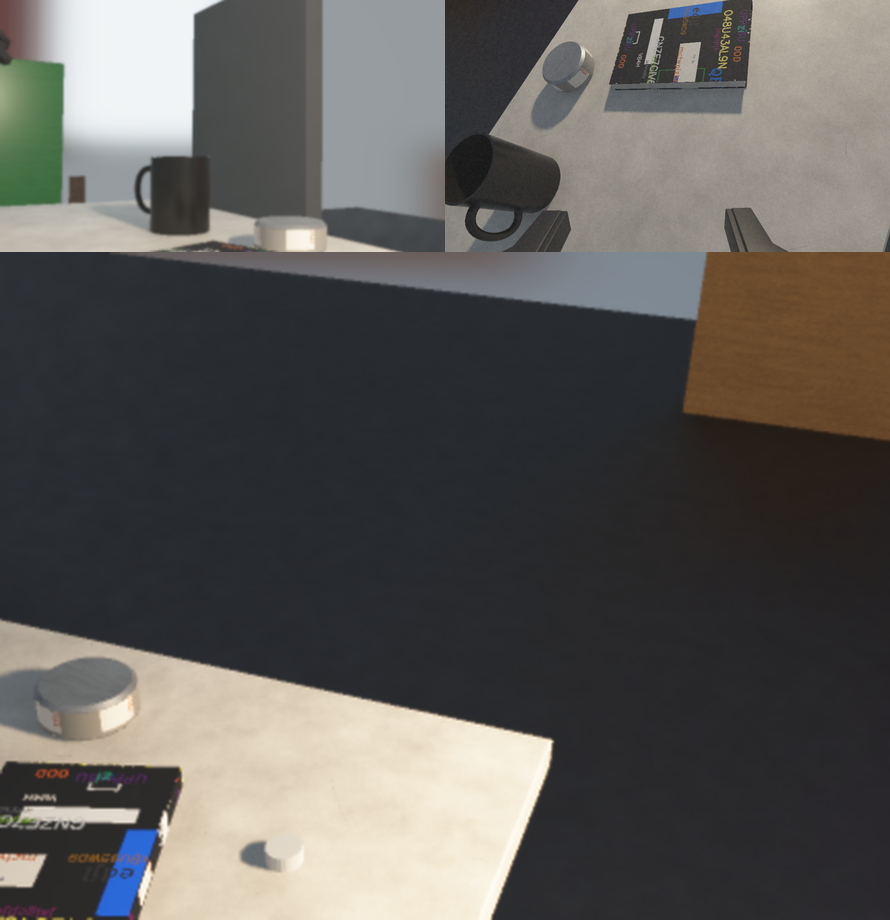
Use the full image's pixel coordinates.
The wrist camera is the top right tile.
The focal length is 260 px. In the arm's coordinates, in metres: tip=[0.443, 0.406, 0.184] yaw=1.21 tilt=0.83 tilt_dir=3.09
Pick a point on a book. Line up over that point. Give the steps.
Book: pixel (686, 48)
Spot straight below the gripper: (722, 230)
Gap right in the image: about -0.025 m
Gap up in the image: about 0.241 m
Image right, in the arm's axes = (cos(yaw), sin(yaw)) = (cos(1.21), sin(1.21)) = (0.353, 0.936)
Image up, in the arm's axes = (-sin(yaw), cos(yaw)) = (-0.936, 0.353)
Move = gap right * image right + gap up * image up = -0.025 * (0.353, 0.936) + 0.241 * (-0.936, 0.353) = (-0.234, 0.062) m
New position = tip + move = (0.443, 0.406) + (-0.234, 0.062) = (0.209, 0.468) m
Length of the move = sqrt((-0.234)^2 + 0.062^2) = 0.242 m
Lined up to begin with (within 0.02 m)? 0.242 >= 0.02, so no
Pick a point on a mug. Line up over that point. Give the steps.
Mug: pixel (503, 184)
Spot straight below the gripper: (722, 230)
Gap right in the image: about -0.232 m
Gap up in the image: about 0.052 m
Image right, in the arm's axes = (cos(yaw), sin(yaw)) = (cos(1.21), sin(1.21)) = (0.353, 0.936)
Image up, in the arm's axes = (-sin(yaw), cos(yaw)) = (-0.936, 0.353)
Move = gap right * image right + gap up * image up = -0.232 * (0.353, 0.936) + 0.052 * (-0.936, 0.353) = (-0.131, -0.199) m
New position = tip + move = (0.443, 0.406) + (-0.131, -0.199) = (0.312, 0.207) m
Length of the move = sqrt((-0.131)^2 + (-0.199)^2) = 0.238 m
Lined up to begin with (within 0.02 m)? 0.238 >= 0.02, so no
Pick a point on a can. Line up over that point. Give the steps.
Can: pixel (568, 67)
Spot straight below the gripper: (722, 230)
Gap right in the image: about -0.214 m
Gap up in the image: about 0.245 m
Image right, in the arm's axes = (cos(yaw), sin(yaw)) = (cos(1.21), sin(1.21)) = (0.353, 0.936)
Image up, in the arm's axes = (-sin(yaw), cos(yaw)) = (-0.936, 0.353)
Move = gap right * image right + gap up * image up = -0.214 * (0.353, 0.936) + 0.245 * (-0.936, 0.353) = (-0.305, -0.114) m
New position = tip + move = (0.443, 0.406) + (-0.305, -0.114) = (0.138, 0.292) m
Length of the move = sqrt((-0.305)^2 + (-0.114)^2) = 0.326 m
Lined up to begin with (within 0.02 m)? 0.326 >= 0.02, so no
